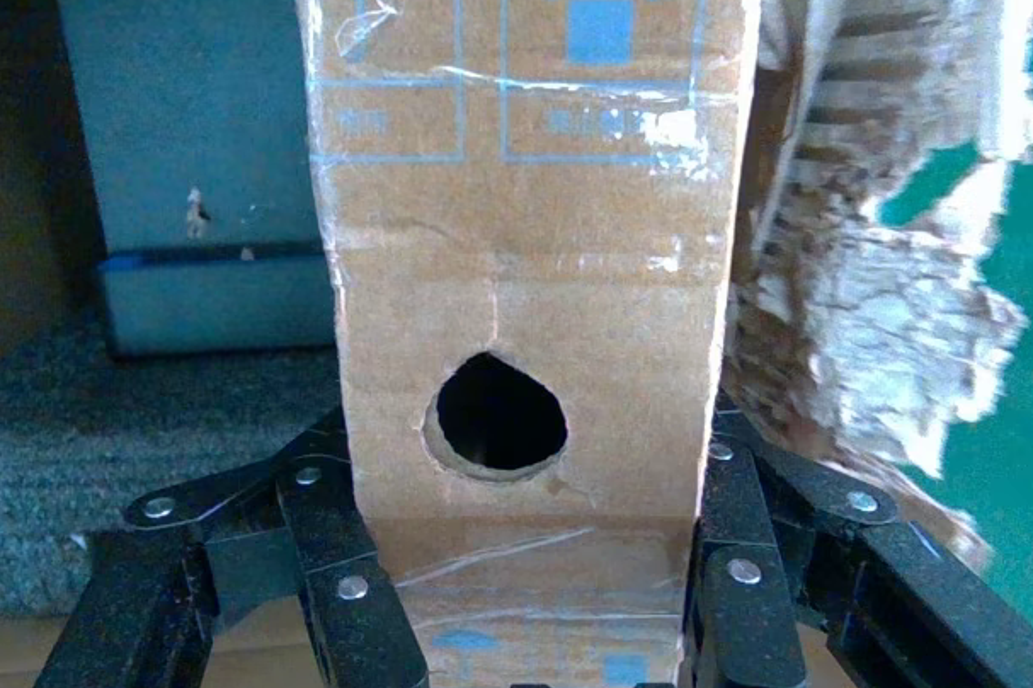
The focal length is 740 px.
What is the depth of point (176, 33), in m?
0.33
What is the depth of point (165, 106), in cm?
34.2
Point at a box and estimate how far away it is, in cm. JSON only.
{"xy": [533, 60], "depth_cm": 8.2}
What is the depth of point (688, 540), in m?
0.10
